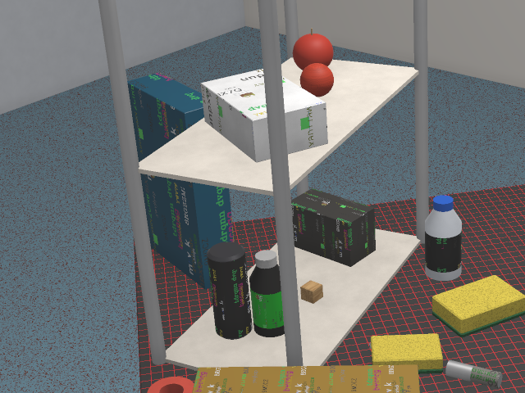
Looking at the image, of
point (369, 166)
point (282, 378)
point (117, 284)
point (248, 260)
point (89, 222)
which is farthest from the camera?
point (369, 166)

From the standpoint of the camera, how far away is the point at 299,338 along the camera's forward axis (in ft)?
4.267

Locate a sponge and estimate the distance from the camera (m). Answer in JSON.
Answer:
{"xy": [408, 351], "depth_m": 1.379}

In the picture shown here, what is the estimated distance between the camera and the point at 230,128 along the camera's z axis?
1.352 meters

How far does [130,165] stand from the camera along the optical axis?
1.305 meters

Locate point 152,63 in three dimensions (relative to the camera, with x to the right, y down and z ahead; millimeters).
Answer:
(-561, -683, 5305)

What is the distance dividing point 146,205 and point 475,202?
1.872 feet

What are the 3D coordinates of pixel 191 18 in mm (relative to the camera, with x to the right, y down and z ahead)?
(-375, -943, 5475)

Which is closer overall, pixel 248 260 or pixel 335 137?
pixel 335 137

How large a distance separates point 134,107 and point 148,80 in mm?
48

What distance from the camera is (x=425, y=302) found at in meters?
1.529

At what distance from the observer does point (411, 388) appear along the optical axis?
1250mm

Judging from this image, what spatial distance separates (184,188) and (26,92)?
11.457 ft

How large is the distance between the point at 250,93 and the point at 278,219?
0.214 meters

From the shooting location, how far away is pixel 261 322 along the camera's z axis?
1460 millimetres

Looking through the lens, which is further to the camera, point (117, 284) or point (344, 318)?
point (117, 284)

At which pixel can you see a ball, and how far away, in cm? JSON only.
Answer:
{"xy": [317, 79], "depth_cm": 146.0}

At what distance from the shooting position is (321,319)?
149.8 cm

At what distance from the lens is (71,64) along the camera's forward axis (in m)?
5.012
